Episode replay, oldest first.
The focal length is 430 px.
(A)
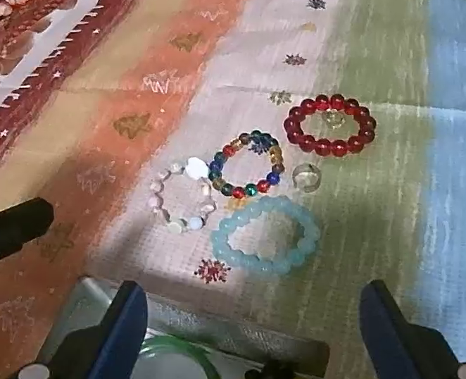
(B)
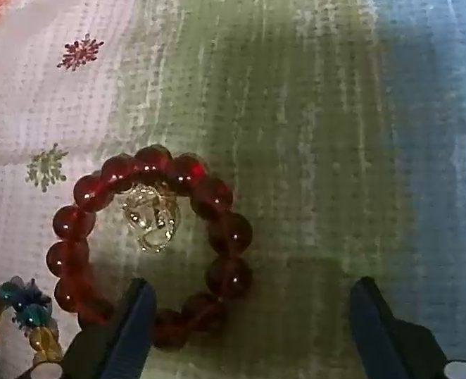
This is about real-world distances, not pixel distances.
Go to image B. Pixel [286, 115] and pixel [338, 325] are 6.9 cm apart.
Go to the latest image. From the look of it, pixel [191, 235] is 13.8 cm from the camera.
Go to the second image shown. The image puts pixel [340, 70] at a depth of 14.2 cm.
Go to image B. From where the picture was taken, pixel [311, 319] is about 11.8 cm away.
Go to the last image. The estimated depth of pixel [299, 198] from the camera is 13.1 cm.
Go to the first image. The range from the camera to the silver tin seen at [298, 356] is 20.3 cm.
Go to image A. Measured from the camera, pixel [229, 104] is 39.2 cm away.
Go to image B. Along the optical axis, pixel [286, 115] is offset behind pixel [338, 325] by 2.7 cm.
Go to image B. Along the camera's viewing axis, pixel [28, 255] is 15.6 cm out.
